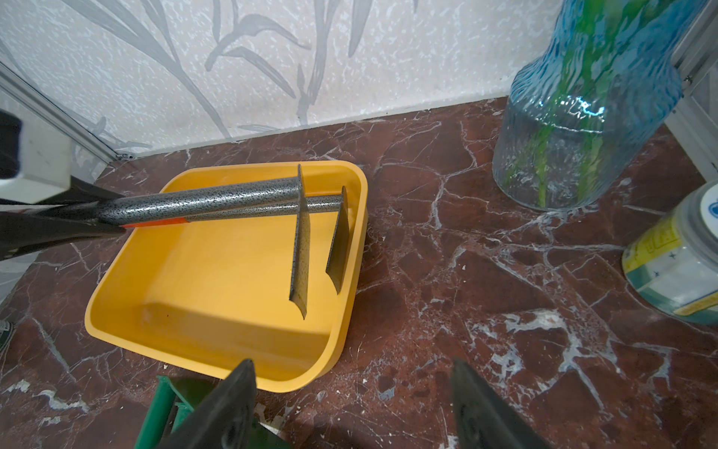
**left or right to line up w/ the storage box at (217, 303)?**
Easy: left.

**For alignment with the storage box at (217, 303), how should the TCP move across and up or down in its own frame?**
Move the gripper 19.2 centimetres left and 16.3 centimetres down.

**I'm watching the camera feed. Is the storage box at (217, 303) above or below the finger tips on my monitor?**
In the picture, the storage box at (217, 303) is above the finger tips.

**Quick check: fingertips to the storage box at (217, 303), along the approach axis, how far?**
Something like 21.0 centimetres.

